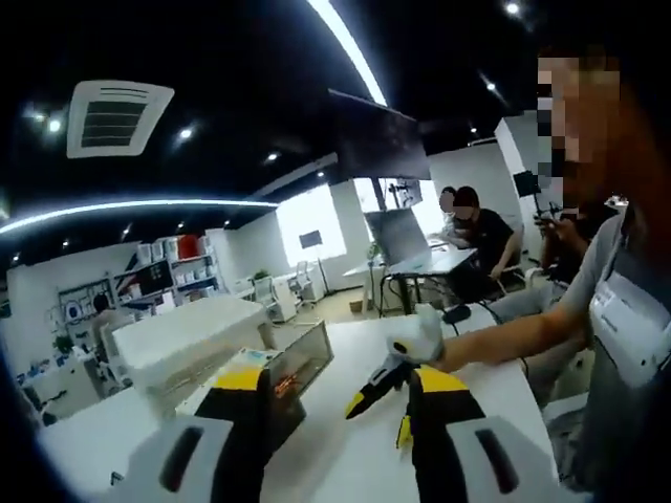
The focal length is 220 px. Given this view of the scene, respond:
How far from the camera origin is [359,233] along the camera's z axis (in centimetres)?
459.3

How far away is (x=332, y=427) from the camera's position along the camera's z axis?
0.307 metres

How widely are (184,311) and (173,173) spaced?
3.448 metres

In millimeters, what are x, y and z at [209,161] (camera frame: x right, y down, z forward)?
(-2017, -1574, 2704)

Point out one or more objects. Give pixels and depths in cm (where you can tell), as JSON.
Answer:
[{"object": "desk", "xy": [356, 461]}, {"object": "drawer organiser", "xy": [288, 372], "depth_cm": 20.2}]

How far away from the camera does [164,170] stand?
2.235m

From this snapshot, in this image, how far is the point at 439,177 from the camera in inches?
155.47

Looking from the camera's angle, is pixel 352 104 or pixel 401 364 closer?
pixel 401 364

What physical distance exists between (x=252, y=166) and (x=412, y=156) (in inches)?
131.12

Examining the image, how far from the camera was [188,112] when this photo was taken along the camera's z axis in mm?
1539

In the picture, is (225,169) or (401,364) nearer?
(401,364)

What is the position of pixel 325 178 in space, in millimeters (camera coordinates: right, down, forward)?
(-326, -1883, 4618)

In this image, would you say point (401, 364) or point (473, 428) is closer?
point (473, 428)

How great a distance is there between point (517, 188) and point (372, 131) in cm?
300.7

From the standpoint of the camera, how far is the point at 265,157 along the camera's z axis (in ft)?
10.801

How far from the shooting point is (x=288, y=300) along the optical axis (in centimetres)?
406.5

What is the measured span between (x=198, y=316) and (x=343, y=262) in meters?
4.506

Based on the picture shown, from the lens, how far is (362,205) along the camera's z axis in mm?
4505
